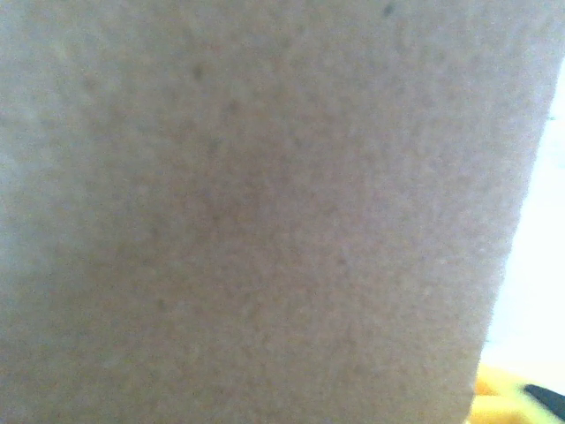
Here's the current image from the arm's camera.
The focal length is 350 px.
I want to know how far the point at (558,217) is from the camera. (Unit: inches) About 4.4 in.
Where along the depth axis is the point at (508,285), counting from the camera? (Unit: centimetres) It's roughly 13.2 cm from the lens.
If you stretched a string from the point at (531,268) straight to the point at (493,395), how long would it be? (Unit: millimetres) Around 83 mm, point to point.
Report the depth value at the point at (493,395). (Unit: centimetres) 6.0 cm from the camera.
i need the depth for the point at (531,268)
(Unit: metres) Looks like 0.123 m.
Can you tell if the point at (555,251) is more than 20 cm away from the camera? nope
